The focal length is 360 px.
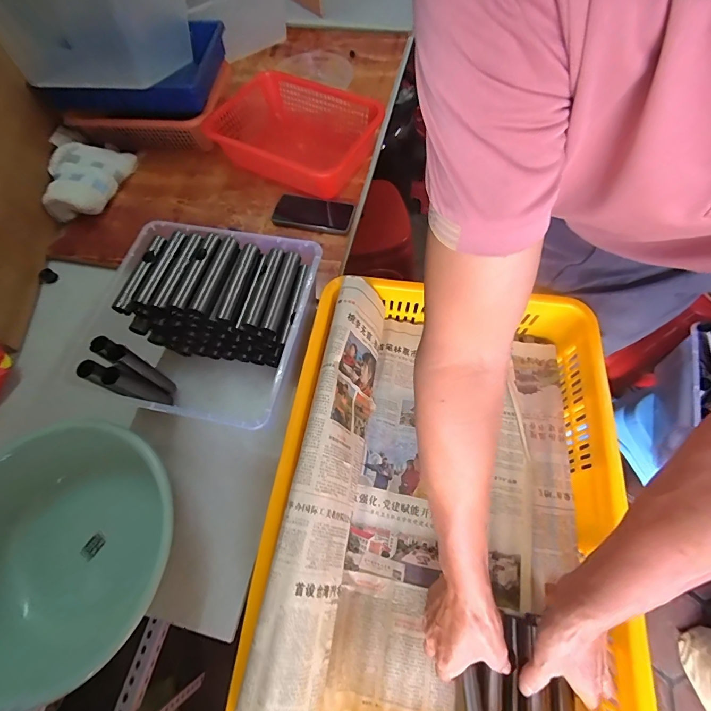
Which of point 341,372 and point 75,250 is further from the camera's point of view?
point 75,250

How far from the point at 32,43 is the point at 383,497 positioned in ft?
3.429

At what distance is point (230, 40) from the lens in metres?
0.887

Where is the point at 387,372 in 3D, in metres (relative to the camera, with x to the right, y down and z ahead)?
(0.053, 0.029, 0.599)

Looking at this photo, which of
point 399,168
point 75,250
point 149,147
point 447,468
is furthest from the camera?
point 399,168

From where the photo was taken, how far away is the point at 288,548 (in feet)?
1.303

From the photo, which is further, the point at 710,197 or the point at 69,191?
the point at 69,191

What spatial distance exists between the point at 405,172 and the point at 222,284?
40.00 inches

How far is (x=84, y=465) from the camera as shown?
550mm

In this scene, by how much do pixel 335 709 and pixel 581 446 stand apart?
18.16 inches

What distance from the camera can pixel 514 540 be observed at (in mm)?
499

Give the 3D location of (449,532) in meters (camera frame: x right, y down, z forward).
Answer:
(0.087, 0.164, 0.334)

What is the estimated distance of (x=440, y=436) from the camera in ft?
0.987

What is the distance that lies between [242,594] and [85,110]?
3.162 ft

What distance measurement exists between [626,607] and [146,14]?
1181 millimetres

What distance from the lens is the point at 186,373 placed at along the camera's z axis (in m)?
0.626

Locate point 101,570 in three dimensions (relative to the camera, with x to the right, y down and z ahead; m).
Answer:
(-0.351, 0.298, 0.499)

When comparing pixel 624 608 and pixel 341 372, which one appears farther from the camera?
pixel 341 372

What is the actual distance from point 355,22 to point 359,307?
3.577 feet

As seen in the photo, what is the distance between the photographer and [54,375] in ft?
2.116

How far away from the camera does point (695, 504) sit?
274 mm

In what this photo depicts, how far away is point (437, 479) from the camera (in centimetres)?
32.0

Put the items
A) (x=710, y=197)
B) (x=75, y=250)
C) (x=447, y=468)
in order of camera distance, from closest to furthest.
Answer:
(x=710, y=197) < (x=447, y=468) < (x=75, y=250)
